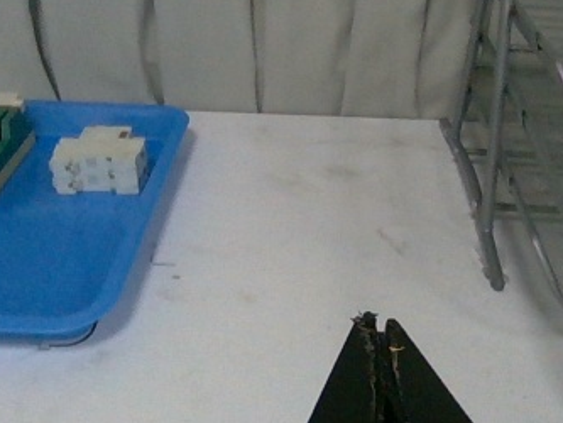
How far back from the lens is the surface at [508, 90]? about 50.5 centimeters
How far away does the surface at [142, 24] sit from the point where this was shot? about 68.0 centimeters
How much distance separates the camera from the surface at [555, 384]? about 42.9 centimeters
Tell me if the surface at [117, 203] is beyond 40 centimeters from the camera. Answer yes or no. yes
Give the depth of the surface at [464, 26] relative to the camera. about 66.2 centimeters
I want to know how far the surface at [195, 422] is from the surface at [464, 26]. about 46.4 centimeters
Depth reading at the surface at [195, 422]? about 40.5 centimeters
What's the depth to the surface at [425, 307]? about 49.0 centimeters
